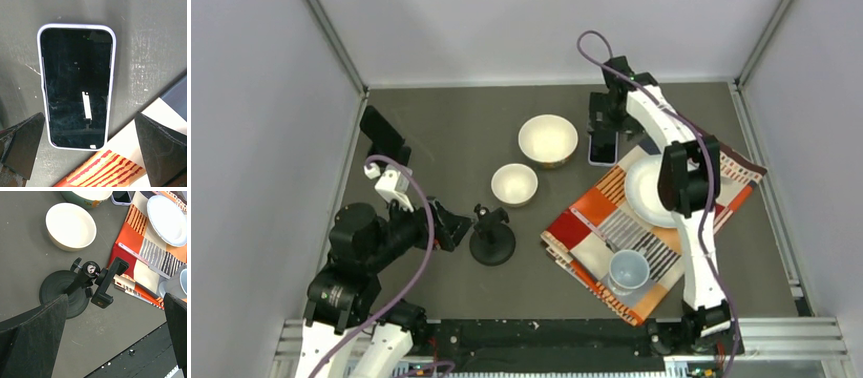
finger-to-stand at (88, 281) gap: 10.4 centimeters
